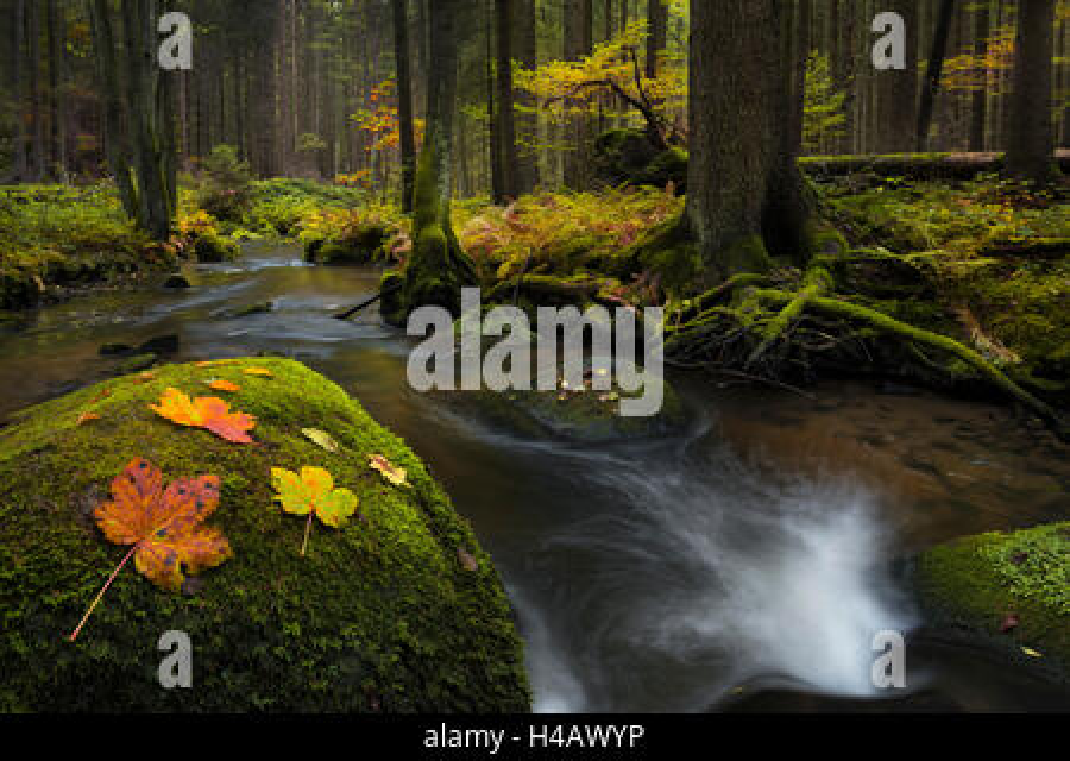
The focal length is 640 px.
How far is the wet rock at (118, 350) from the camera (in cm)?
739.8
